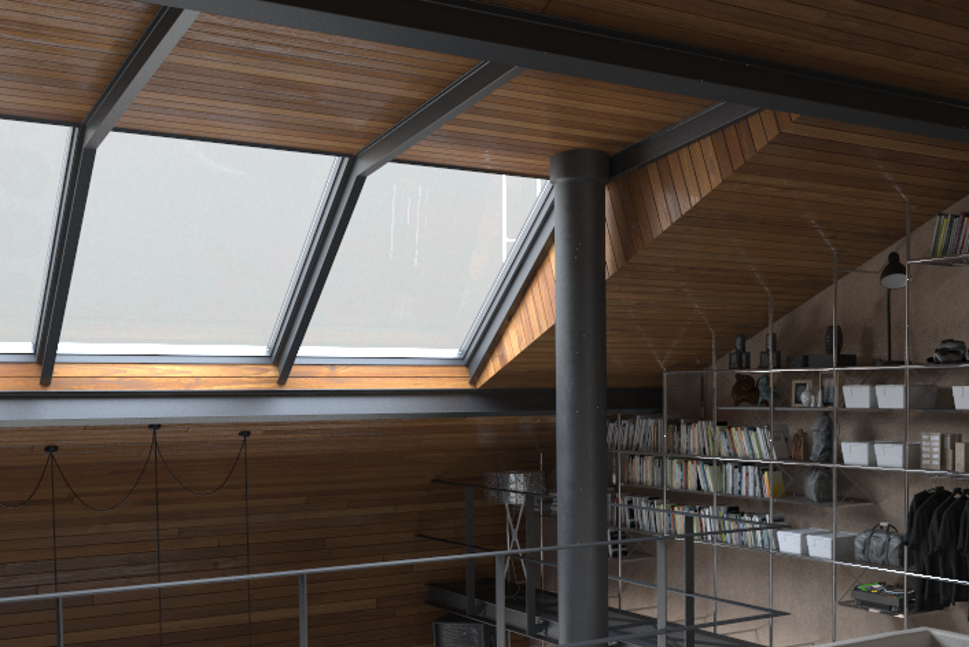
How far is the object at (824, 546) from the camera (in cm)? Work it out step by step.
Opposite edges: (806, 543), (854, 546)
Physical size ~ 29.4 cm
Apparent size = sqrt((854 - 806)**2 + (546 - 543)**2) = 48 px
Focal length ~ 1220 px
Distance from the camera = focal length * physical size / apparent size = 1220 * 29.4 / 48 = 747.2 cm
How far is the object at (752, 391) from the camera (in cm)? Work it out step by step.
Opposite edges: (731, 390), (778, 390)
Physical size ~ 31.2 cm
Apparent size = 778 - 731 = 47 px
Distance from the camera = focal length * physical size / apparent size = 1220 * 31.2 / 47 = 809.9 cm
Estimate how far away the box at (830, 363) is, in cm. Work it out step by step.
Opposite edges: (808, 361), (857, 360)
Physical size ~ 30.2 cm
Apparent size = sqrt((857 - 808)**2 + (361 - 360)**2) = 49 px
Distance from the camera = focal length * physical size / apparent size = 1220 * 30.2 / 49 = 751.9 cm
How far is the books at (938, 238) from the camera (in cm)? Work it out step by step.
Opposite edges: (943, 213), (933, 257)
Physical size ~ 25.0 cm
Apparent size = sqrt((943 - 933)**2 + (257 - 213)**2) = 45 px
Distance from the camera = focal length * physical size / apparent size = 1220 * 25.0 / 45 = 677.8 cm
